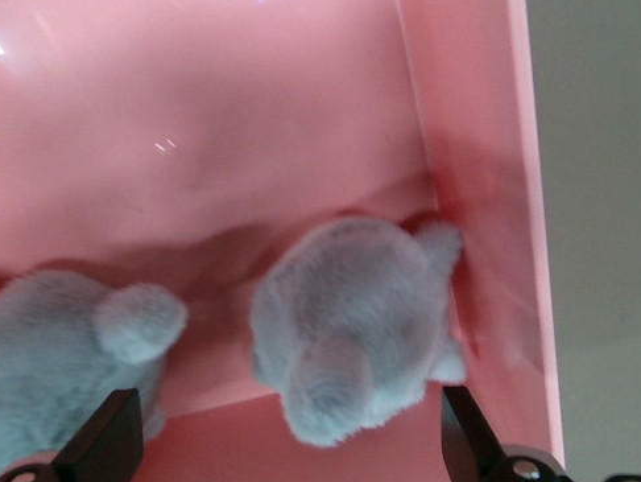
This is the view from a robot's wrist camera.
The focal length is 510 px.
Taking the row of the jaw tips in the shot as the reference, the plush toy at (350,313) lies above it.
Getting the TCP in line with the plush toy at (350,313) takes 2.1 centimeters to the right and 1.7 centimeters up.
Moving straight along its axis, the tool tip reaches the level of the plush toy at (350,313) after 3.3 centimeters.
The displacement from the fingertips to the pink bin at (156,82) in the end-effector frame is 5.9 centimeters to the left, 10.7 centimeters up and 6.3 centimeters forward.
